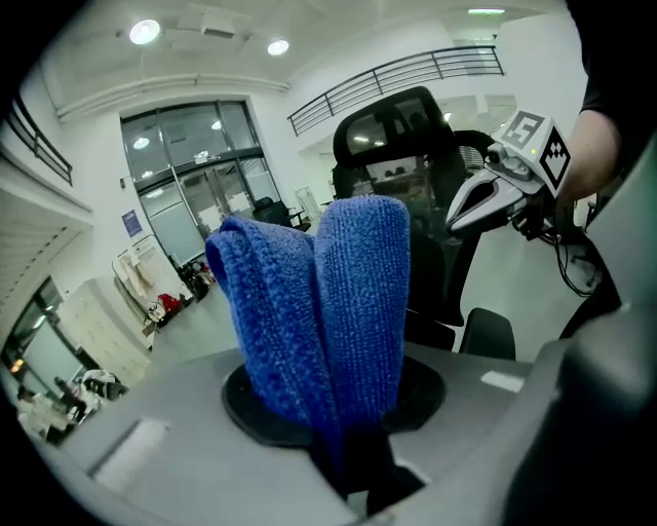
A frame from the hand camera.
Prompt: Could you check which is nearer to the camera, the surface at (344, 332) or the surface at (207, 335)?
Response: That would be the surface at (344, 332).

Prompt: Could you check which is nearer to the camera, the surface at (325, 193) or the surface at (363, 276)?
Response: That would be the surface at (363, 276).

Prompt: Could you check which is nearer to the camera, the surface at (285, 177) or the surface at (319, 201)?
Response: That would be the surface at (285, 177).

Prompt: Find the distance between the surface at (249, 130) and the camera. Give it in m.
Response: The depth is 3.64 m.

